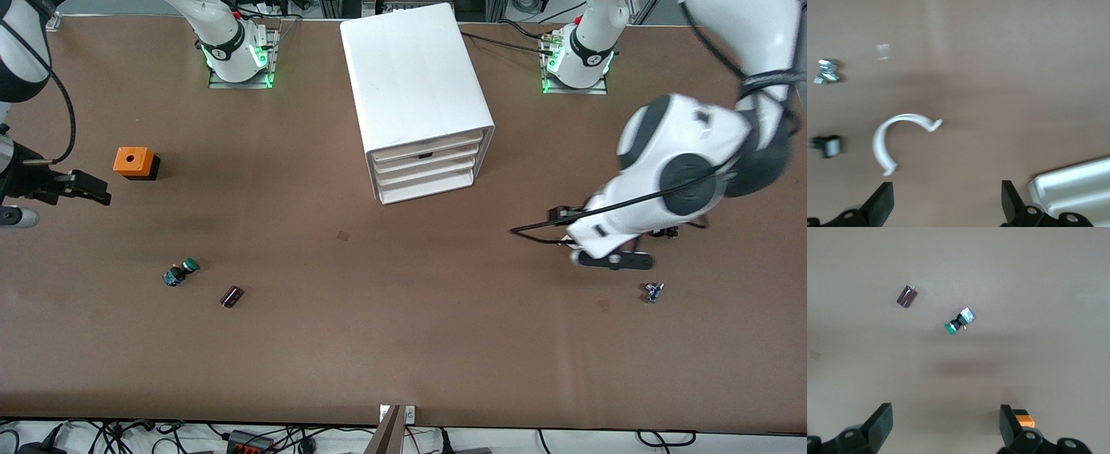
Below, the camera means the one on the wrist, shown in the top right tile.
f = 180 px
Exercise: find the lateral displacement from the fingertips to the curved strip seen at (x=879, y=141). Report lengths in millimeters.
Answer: My estimate is 183mm left.
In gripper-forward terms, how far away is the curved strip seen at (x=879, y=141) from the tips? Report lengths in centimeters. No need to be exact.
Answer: About 27cm, forward only.
